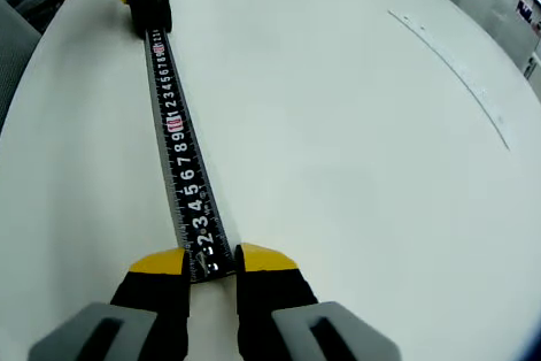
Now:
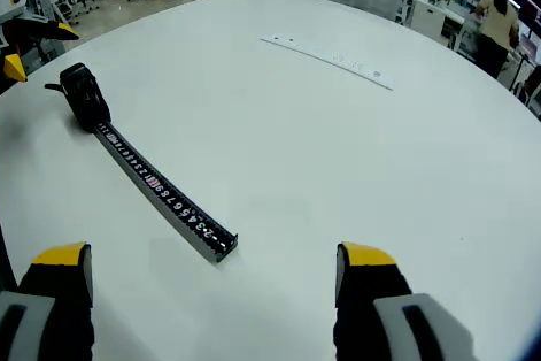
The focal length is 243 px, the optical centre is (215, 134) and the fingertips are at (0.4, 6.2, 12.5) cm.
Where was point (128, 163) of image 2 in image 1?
[157, 87]
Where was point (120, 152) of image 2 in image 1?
[157, 69]
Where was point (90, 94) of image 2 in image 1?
out of view
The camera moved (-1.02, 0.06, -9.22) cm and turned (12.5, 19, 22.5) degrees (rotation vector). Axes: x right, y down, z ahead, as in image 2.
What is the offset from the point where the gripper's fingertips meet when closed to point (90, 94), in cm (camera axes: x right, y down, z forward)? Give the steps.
Match in image 1: out of view, so can't triangulate
Depth by eye ≈ 29.5 cm
Right of the camera ≈ -17.0 cm
Down from the camera ≈ -5.3 cm
From the fingertips = (right, down, depth) - fingertips = (-17.0, -5.3, 29.5) - (0.4, 6.2, 12.5) = (-17.4, -11.5, 17.0) cm
Would closing now pinch that exact spot? no
